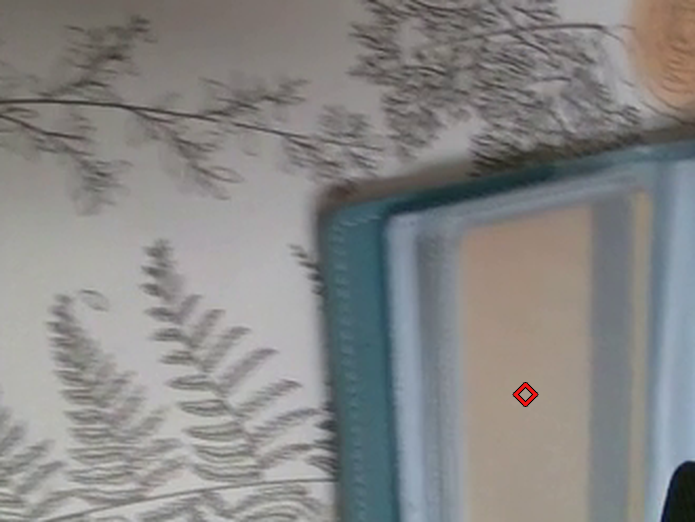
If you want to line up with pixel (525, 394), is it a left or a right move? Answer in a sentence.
To grasp pixel (525, 394), the jaws have to slide right.
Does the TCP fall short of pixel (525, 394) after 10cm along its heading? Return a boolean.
false
